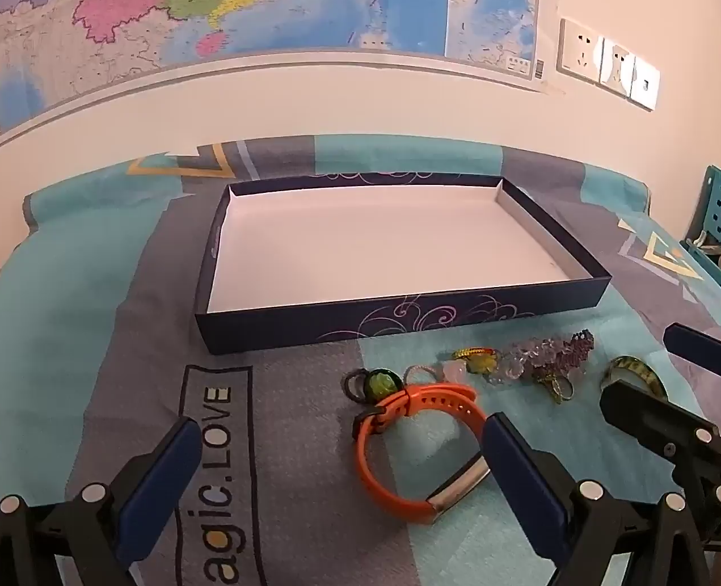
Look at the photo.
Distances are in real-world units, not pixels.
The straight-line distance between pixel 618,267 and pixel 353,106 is 351 mm.
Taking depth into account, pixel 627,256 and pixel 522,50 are 297 mm apart.
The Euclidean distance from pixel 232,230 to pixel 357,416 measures 212 mm.
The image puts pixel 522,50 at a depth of 348 mm.
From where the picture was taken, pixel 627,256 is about 313 mm away.
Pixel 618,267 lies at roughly 295 mm from the camera.
